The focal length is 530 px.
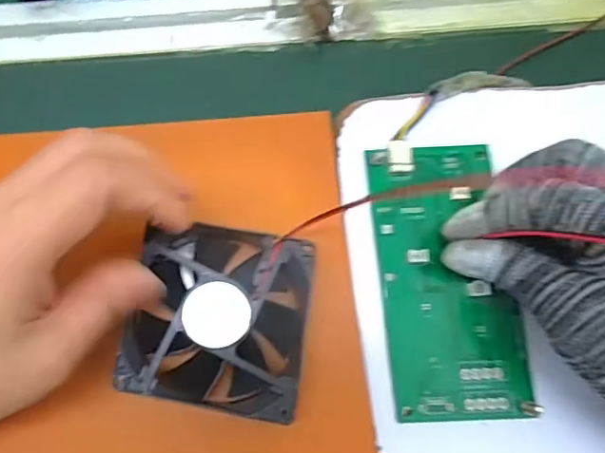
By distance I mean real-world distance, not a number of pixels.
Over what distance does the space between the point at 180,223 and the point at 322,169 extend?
104mm

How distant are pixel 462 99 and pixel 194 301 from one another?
0.184 metres

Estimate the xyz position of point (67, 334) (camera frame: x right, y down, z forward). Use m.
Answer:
(-0.087, 0.040, 0.188)

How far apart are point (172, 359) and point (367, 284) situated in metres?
0.104

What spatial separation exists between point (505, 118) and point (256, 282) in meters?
0.167

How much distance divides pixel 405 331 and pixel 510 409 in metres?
0.057

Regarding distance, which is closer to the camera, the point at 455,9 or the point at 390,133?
the point at 390,133

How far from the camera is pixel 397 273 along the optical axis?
11.23 inches

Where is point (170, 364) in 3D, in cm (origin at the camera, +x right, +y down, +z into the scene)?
(-6.4, 6.5, 25.0)

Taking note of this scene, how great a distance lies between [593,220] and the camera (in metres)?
0.232

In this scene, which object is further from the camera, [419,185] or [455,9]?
[455,9]

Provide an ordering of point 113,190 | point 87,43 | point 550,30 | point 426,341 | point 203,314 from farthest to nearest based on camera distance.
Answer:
1. point 550,30
2. point 87,43
3. point 426,341
4. point 203,314
5. point 113,190

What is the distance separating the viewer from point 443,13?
1.107ft

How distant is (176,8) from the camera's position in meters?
0.313

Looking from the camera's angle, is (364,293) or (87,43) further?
(87,43)

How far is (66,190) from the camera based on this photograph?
16.9 centimetres

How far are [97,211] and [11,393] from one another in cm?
7.2

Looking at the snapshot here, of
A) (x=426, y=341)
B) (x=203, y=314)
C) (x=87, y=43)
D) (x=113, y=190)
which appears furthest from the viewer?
(x=87, y=43)

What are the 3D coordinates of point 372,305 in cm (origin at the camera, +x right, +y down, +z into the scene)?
(3.2, 3.8, 28.0)

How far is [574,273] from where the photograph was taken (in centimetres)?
24.7

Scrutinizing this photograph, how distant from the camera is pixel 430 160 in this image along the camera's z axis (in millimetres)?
297

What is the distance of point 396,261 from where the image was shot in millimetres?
286

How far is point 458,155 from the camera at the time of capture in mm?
301
